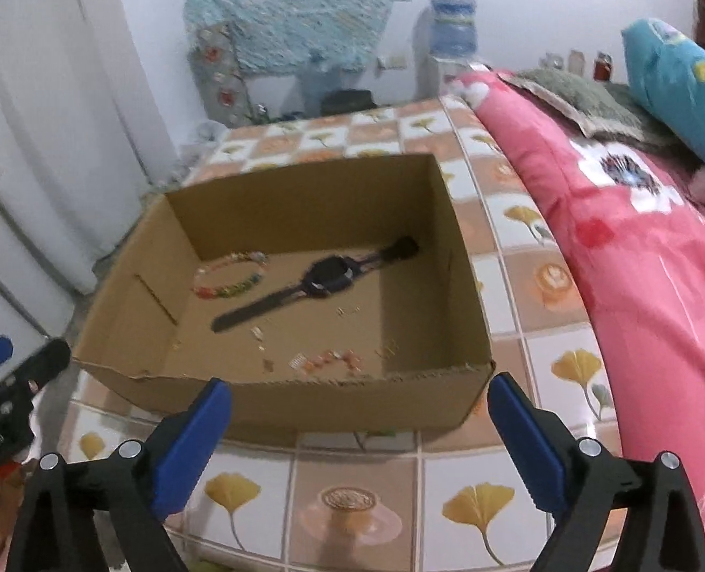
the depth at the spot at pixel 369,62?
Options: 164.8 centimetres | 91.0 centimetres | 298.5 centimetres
164.8 centimetres
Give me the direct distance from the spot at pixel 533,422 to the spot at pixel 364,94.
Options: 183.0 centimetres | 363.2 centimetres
183.0 centimetres
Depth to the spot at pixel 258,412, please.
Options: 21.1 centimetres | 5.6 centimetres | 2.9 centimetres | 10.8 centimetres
21.1 centimetres
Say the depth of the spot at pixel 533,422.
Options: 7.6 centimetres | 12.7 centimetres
7.6 centimetres
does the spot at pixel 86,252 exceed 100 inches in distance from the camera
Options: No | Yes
No
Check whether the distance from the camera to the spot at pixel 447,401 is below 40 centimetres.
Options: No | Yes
Yes
